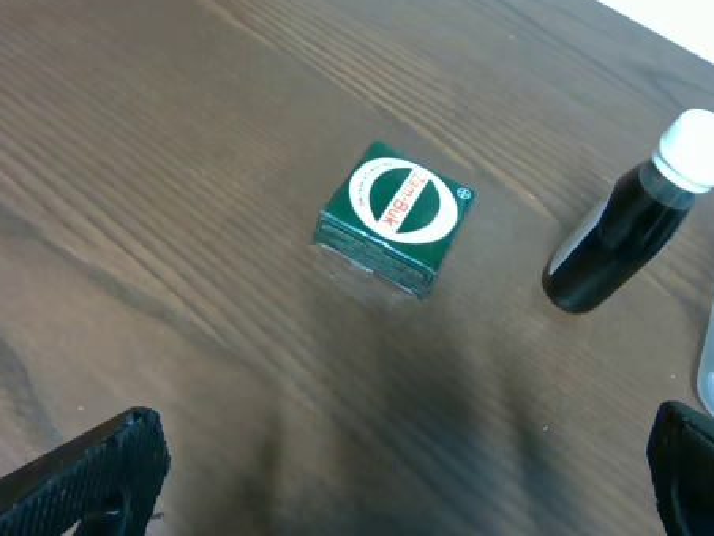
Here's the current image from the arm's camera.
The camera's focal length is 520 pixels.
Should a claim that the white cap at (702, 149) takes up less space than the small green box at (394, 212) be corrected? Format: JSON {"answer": "no"}
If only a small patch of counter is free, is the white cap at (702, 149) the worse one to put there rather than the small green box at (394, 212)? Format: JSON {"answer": "no"}
